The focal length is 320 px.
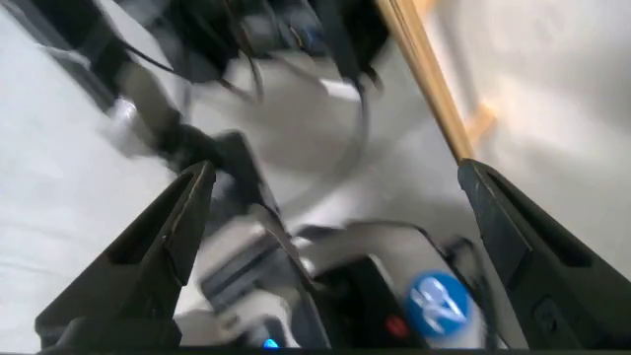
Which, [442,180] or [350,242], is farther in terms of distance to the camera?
[442,180]

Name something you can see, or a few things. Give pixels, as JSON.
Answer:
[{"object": "gold handle", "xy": [433, 80]}]

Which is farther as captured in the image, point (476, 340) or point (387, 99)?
point (387, 99)

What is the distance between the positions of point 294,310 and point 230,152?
266mm

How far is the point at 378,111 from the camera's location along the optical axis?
83.2 centimetres

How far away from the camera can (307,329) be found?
0.360 m

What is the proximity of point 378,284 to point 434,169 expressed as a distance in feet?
1.333

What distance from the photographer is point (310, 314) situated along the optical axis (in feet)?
1.197

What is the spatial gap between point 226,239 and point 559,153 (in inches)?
17.69

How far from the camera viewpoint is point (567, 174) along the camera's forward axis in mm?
426

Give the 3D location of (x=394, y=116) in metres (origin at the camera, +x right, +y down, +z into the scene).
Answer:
(0.214, -0.158, 0.853)

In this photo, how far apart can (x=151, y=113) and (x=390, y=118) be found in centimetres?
61.4

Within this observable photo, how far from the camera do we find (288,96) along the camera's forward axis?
2.369 ft

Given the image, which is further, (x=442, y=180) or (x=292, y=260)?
(x=442, y=180)

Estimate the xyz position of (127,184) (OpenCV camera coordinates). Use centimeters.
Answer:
(-44.3, 2.1, 75.5)

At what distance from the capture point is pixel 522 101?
39.3 centimetres

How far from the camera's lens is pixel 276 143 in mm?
800

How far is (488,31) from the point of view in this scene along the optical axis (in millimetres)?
352
